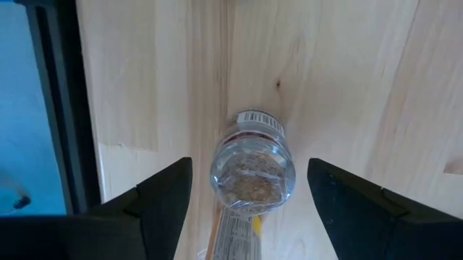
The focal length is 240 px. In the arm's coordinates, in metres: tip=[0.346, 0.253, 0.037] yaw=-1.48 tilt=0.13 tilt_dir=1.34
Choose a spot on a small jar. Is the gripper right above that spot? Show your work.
Small jar: at (253, 173)
Spot straight below the gripper: (253, 168)
Gap right in the image ≈ 0.001 m
Gap up in the image ≈ 0.002 m
Image right, in the arm's axes = (cos(yaw), sin(yaw)) = (cos(-1.48), sin(-1.48)) = (0.091, -0.996)
Image up, in the arm's axes = (-sin(yaw), cos(yaw)) = (0.996, 0.091)
Move = gap right · image right + gap up · image up = 0.001 · (0.091, -0.996) + 0.002 · (0.996, 0.091) = (0.002, -0.001) m
Target = tip + move = (0.346, 0.253) + (0.002, -0.001) = (0.348, 0.252) m
Length of the move = √(0.002² + (-0.001)²) = 0.002 m
Lined up (within 0.02 m)? 0.002 < 0.02, so yes
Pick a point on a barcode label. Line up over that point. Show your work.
Barcode label: at (249, 115)
Spot straight below the gripper: (253, 168)
Gap right in the image ≈ -0.004 m
Gap up in the image ≈ 0.015 m
Image right, in the arm's axes = (cos(yaw), sin(yaw)) = (cos(-1.48), sin(-1.48)) = (0.091, -0.996)
Image up, in the arm's axes = (-sin(yaw), cos(yaw)) = (0.996, 0.091)
Move = gap right · image right + gap up · image up = -0.004 · (0.091, -0.996) + 0.015 · (0.996, 0.091) = (0.015, 0.005) m
Target = tip + move = (0.346, 0.253) + (0.015, 0.005) = (0.361, 0.258) m
Length of the move = √(0.015² + 0.005²) = 0.016 m
Already lined up (within 0.02 m)? 0.016 < 0.02, so yes
